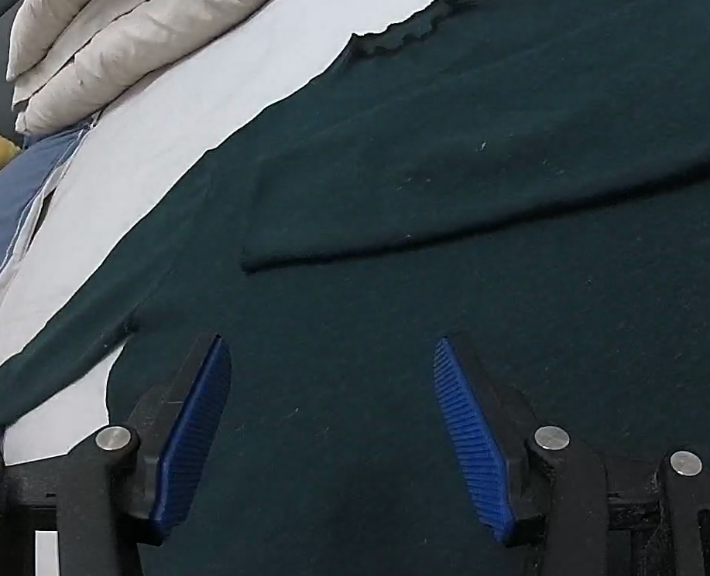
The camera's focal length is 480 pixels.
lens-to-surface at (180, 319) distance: 327 mm
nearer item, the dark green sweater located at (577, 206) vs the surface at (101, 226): the dark green sweater located at (577, 206)
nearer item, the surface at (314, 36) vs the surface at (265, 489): the surface at (265, 489)
